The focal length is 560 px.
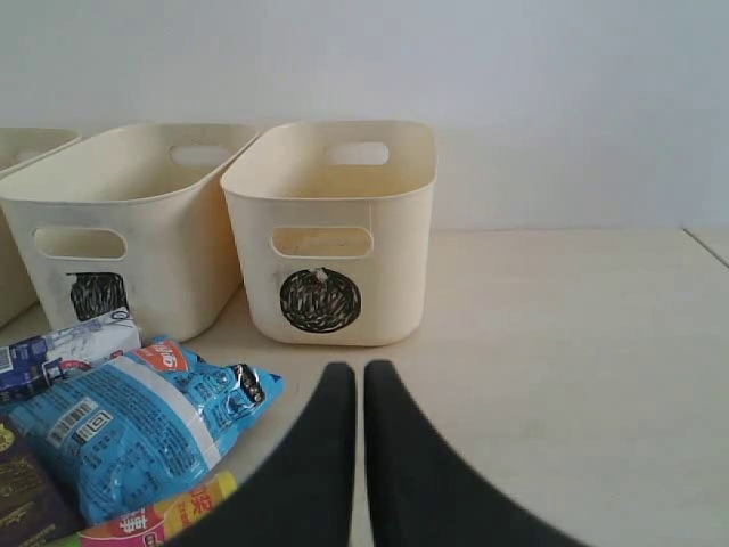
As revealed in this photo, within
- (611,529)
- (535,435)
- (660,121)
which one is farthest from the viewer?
(660,121)

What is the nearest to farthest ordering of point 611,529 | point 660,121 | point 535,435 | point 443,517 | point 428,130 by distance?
1. point 443,517
2. point 611,529
3. point 535,435
4. point 428,130
5. point 660,121

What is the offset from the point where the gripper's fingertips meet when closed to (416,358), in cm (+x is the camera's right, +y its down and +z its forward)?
(4.6, 6.0, 35.3)

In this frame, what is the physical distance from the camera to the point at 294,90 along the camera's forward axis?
0.622 m

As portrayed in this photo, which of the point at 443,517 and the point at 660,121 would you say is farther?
the point at 660,121

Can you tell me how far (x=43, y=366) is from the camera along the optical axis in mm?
384

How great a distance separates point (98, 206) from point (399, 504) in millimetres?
417

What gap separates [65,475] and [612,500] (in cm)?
32.8

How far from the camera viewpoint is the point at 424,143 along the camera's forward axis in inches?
22.88

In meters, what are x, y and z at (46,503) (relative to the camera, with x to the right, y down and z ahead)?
(-0.172, 0.137, 0.307)

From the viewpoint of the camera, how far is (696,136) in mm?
627

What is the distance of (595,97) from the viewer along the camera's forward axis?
61.1 centimetres

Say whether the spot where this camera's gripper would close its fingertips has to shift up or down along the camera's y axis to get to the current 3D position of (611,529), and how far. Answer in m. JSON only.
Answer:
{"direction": "down", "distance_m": 0.129}

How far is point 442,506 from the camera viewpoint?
6.7 centimetres

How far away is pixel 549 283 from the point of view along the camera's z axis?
22.78 inches

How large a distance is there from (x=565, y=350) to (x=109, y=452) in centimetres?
35.2

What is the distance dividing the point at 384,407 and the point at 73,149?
56.7 centimetres

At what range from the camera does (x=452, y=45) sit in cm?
59.0

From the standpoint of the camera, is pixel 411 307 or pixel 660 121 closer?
pixel 411 307

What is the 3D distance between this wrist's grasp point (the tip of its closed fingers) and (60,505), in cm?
27.1

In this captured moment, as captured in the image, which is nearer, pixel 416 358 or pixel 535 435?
pixel 535 435

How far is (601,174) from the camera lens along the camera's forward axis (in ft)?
2.145

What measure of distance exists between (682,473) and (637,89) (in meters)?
0.408

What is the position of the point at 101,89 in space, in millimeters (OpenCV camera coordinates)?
(-291, -179, 633)

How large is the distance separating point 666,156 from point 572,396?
35.5cm

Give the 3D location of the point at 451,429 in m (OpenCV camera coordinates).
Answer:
(0.063, 0.127, 0.400)

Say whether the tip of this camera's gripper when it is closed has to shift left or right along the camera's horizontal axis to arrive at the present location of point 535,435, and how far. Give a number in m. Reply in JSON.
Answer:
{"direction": "right", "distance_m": 0.120}
